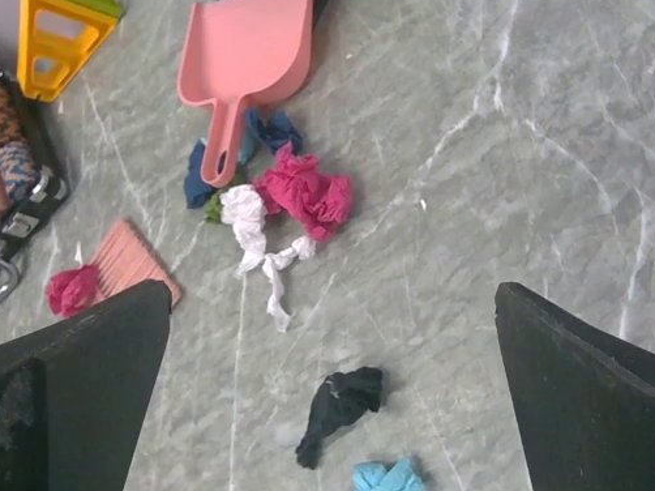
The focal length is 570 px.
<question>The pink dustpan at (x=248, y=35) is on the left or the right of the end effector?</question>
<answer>Confirmed: left.</answer>
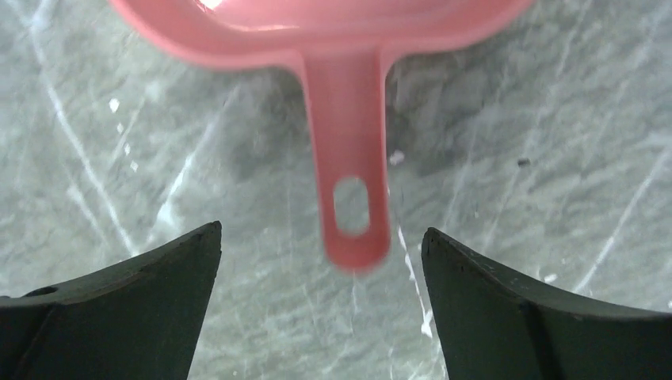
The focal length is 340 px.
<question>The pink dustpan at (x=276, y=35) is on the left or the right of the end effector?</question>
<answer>Confirmed: left.</answer>
